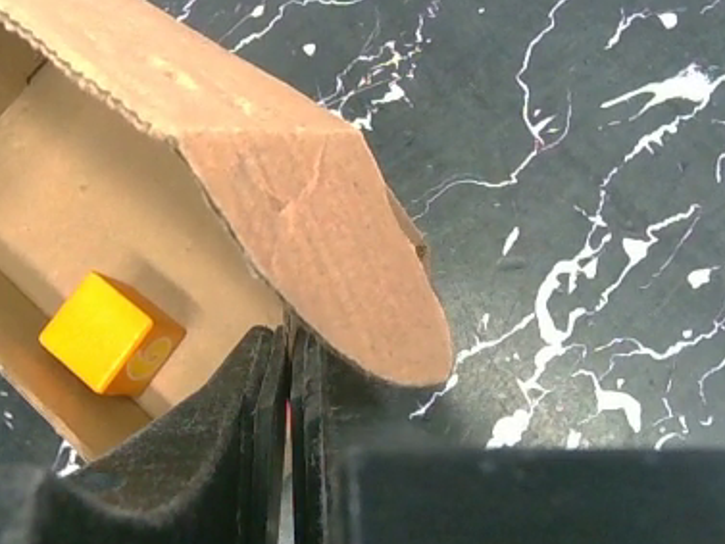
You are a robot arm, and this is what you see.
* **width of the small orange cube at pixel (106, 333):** 3.8cm.
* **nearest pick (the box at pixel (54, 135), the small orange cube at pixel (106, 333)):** The small orange cube.
